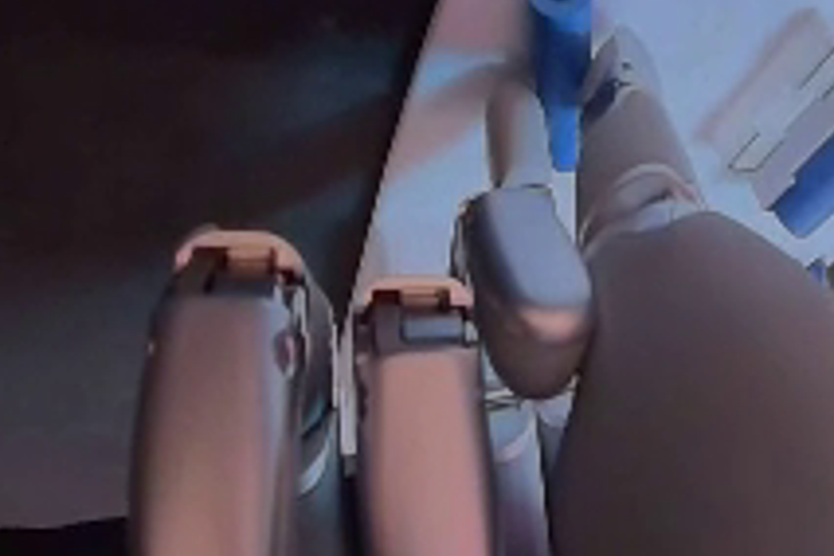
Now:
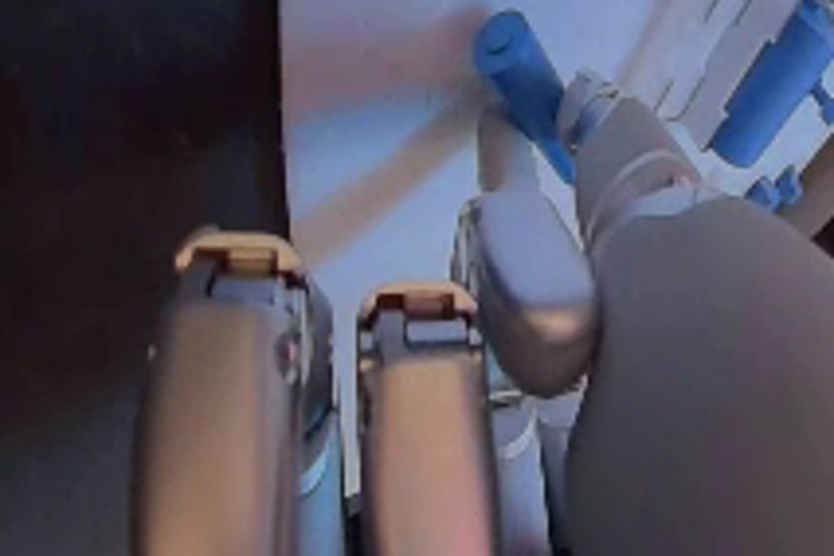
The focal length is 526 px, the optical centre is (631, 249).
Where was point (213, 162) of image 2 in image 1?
[350, 59]
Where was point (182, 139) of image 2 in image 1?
[331, 23]
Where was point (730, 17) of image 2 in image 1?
[819, 91]
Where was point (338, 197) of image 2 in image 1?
[448, 140]
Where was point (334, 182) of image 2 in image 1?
[451, 123]
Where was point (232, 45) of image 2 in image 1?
out of view
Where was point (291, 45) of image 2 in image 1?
out of view
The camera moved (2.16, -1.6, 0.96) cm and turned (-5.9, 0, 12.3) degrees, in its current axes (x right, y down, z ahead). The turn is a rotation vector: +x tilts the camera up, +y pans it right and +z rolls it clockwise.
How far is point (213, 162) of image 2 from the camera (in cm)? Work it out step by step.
In image 1: (350, 59)
Lens distortion: too large to triangulate
Depth: about 9.6 cm
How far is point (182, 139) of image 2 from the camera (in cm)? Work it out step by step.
In image 1: (331, 23)
Lens distortion: too large to triangulate
Depth: about 8.7 cm
